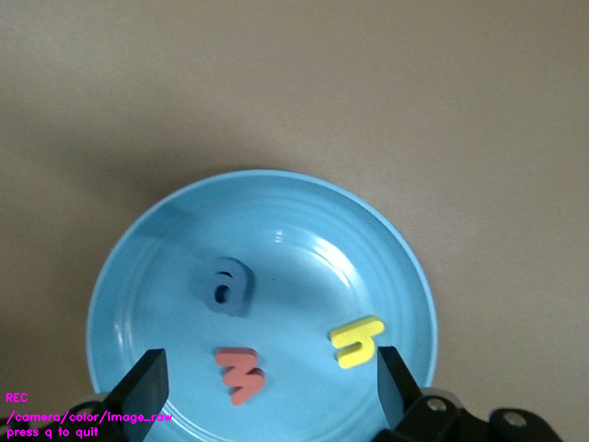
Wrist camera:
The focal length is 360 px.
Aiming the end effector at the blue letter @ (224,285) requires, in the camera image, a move up.
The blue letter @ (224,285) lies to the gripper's left.
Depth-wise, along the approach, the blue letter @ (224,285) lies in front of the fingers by 5.0 cm.
